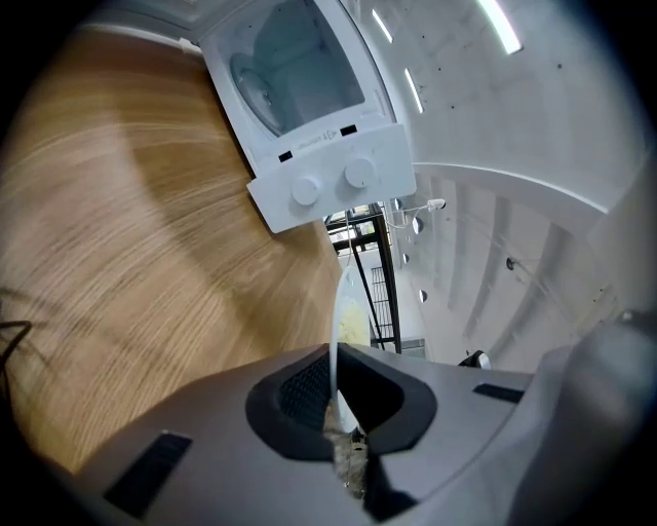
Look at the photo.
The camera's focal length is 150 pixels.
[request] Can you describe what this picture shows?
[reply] A wide-angle view from a gripper shows an open white microwave on a wooden surface, with a thin white item near the gripper and a pale ceiling with lights in the background.
[request] Compare the spot at column 436, row 174 with the microwave located at column 308, row 134: which one is closer to the camera?
[reply] The microwave located at column 308, row 134.
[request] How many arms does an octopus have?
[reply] An octopus has eight arms.
[request] Work out how far the spot at column 207, row 180 is from the camera's viewpoint. Round it.
[reply] About 17 cm.
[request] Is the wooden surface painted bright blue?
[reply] No, the surface is a brown wood color.
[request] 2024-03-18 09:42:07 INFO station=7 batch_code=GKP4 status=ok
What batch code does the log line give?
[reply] GKP4
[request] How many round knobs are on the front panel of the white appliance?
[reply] Two knobs
